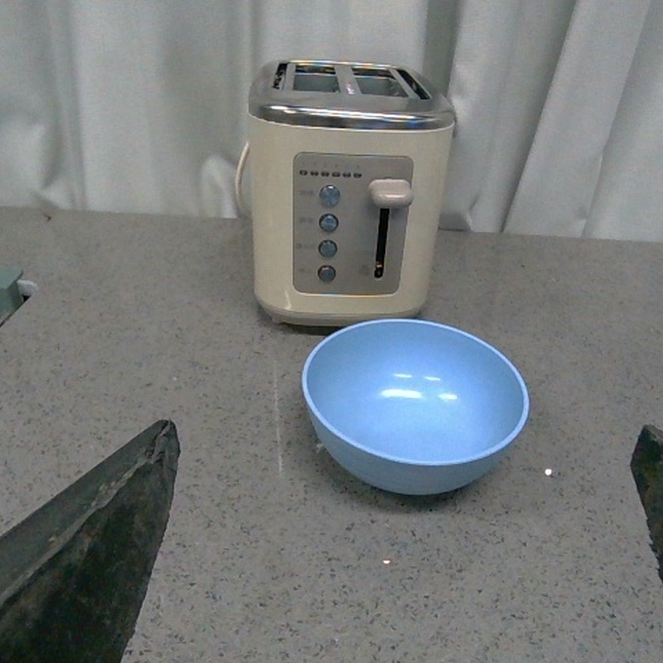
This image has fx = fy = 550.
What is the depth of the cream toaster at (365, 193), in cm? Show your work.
Actual span: about 14.6 cm
Edges: (252, 193), (442, 193)
Span in the image = 442 - 252 = 190 px
Distance from the camera = focal length * actual span / span in the image = 550 * 14.6 / 190 = 42.3 cm
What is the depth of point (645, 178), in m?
0.665
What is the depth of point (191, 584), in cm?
28.0
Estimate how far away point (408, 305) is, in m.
0.472
